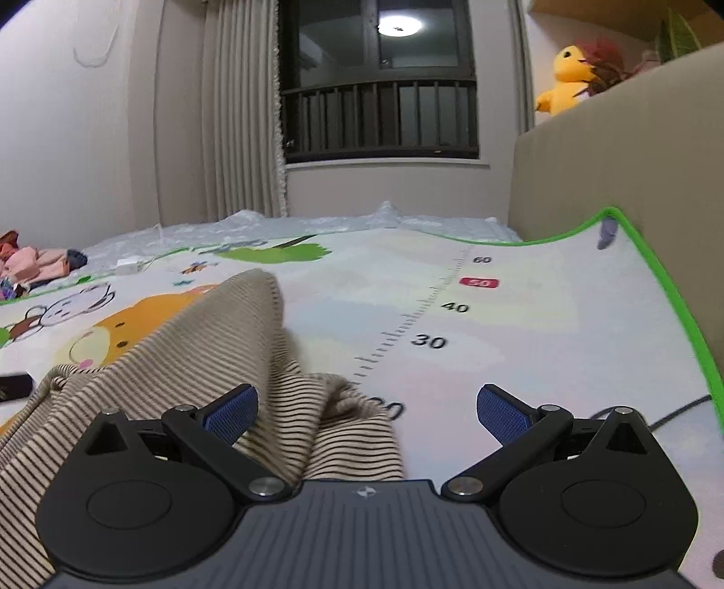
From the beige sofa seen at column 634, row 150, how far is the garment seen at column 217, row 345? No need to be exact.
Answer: The distance is about 18 inches.
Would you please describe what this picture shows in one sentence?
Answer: A black two-fingered gripper with blue pads is in front of a rumpled striped garment on a colourful cartoon mat, with a window, curtain and beige padded furniture behind.
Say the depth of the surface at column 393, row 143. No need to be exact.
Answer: It's roughly 79 inches from the lens.
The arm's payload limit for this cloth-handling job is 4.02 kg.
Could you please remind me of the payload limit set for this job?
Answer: It is 4.02 kg.
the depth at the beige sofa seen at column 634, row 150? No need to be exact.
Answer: 11 inches.
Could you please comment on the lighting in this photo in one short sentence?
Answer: The scene is brightly and fairly evenly lit.
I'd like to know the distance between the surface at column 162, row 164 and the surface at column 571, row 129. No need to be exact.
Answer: Roughly 88 inches in a straight line.
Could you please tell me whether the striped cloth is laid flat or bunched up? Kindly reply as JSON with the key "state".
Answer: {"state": "bunched up"}
